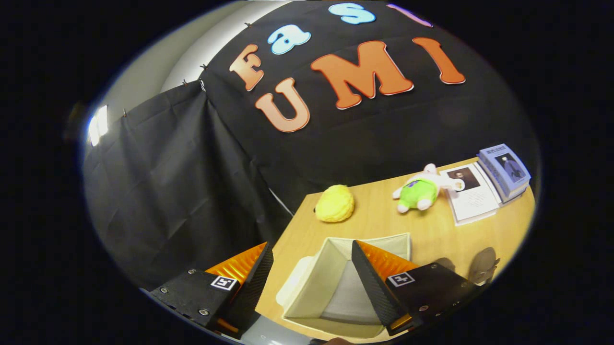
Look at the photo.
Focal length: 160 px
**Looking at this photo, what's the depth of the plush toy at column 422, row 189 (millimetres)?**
361

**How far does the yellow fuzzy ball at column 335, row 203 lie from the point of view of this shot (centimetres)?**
54.6

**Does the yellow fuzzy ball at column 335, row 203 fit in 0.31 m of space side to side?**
yes

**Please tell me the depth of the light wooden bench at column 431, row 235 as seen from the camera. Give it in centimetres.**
31.5

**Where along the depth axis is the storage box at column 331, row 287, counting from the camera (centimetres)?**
29.9

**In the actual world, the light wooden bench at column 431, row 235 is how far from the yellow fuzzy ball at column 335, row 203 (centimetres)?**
35.1

